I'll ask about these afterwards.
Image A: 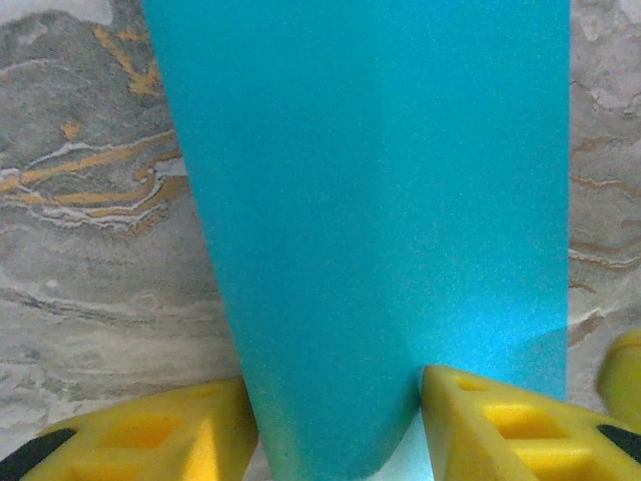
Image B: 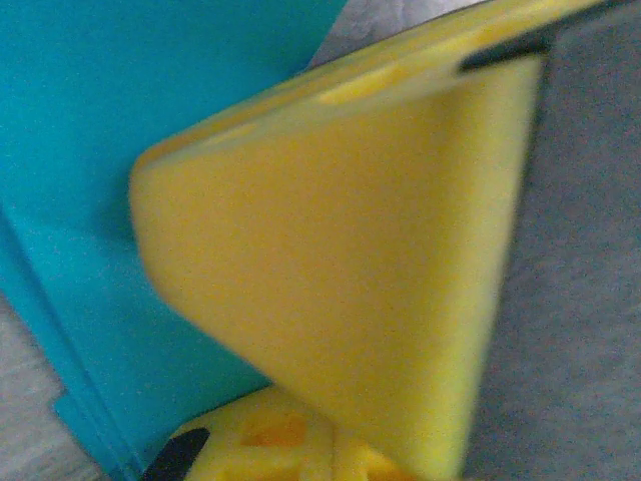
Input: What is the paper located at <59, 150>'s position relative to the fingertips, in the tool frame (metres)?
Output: 0.034 m to the left; 0.061 m up; 0.022 m back.
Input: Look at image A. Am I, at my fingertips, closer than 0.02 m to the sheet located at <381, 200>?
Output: No.
